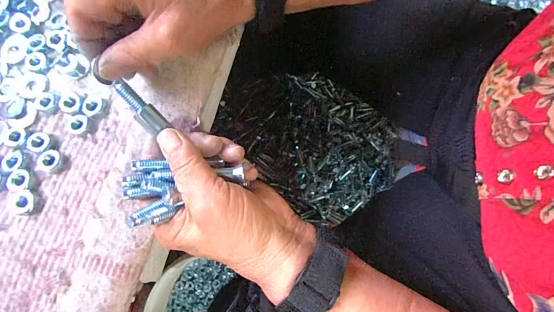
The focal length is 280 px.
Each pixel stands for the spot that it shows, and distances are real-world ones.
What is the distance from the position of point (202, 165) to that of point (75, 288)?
0.118 metres

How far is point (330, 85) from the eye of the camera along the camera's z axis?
2.380 feet

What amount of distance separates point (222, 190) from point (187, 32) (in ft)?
0.333

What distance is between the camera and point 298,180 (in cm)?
61.2

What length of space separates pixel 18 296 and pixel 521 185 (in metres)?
0.365

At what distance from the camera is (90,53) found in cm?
18.0

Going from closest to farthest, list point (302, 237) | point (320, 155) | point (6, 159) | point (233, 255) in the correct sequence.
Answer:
point (233, 255), point (302, 237), point (6, 159), point (320, 155)

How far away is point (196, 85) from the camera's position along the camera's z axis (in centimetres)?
23.4

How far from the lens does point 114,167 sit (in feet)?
0.678

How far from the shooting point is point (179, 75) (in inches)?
9.06

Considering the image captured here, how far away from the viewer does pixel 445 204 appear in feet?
0.979

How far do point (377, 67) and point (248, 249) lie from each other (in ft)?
2.110

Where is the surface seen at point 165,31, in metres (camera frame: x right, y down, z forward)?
(-0.068, -0.076, 0.174)

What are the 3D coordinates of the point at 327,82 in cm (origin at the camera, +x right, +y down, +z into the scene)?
(13.0, -18.7, 72.5)

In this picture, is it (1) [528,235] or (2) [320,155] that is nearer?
(1) [528,235]

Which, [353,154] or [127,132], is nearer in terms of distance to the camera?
[127,132]

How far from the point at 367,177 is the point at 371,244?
36.9 cm

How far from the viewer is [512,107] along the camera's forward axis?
226 millimetres

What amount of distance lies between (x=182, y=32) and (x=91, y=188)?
0.418ft

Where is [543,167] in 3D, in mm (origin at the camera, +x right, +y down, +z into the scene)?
(192, 8, 204)

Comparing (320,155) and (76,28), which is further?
(320,155)

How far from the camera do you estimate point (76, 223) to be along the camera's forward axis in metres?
0.197

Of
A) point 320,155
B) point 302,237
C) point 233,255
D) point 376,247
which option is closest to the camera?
point 233,255
